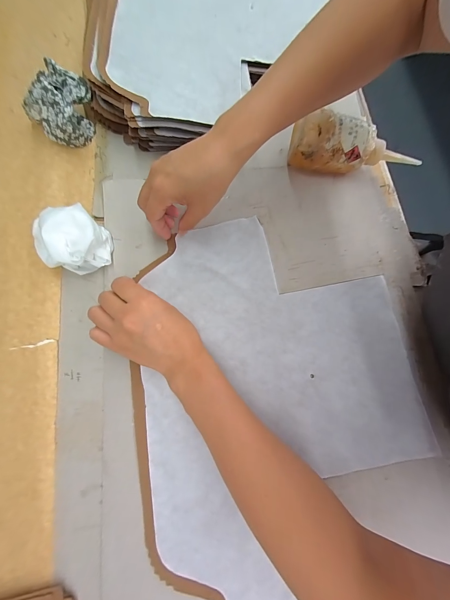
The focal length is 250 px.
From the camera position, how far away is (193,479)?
262 mm

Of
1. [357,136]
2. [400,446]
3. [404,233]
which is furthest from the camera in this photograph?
[404,233]

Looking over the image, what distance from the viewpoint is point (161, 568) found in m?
0.243

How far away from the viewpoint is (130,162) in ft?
1.166

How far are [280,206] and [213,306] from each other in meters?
0.165

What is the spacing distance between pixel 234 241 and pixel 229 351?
0.462ft

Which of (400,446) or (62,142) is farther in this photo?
(62,142)

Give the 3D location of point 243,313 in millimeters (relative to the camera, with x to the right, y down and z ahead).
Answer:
(23, 16, 306)

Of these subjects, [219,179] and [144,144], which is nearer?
[219,179]

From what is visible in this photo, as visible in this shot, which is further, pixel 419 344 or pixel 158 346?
pixel 419 344

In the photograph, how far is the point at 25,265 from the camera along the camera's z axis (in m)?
0.310

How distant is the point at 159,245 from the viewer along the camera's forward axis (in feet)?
1.075

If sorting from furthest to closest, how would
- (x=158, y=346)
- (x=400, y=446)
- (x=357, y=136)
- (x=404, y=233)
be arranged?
(x=404, y=233) > (x=357, y=136) > (x=400, y=446) > (x=158, y=346)

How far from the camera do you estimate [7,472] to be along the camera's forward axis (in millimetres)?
259

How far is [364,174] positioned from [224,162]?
22.3 cm

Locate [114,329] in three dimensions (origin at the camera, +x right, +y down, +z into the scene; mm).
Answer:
(-109, 29, 247)

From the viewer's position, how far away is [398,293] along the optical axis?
310 millimetres

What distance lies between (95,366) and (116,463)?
10.7 cm

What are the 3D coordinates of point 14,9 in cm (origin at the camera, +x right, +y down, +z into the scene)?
(-33.9, -46.8, 40.1)

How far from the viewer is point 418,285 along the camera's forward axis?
0.314 meters

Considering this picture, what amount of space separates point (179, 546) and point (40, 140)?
532mm

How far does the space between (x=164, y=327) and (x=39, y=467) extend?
0.664 feet

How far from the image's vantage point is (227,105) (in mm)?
326
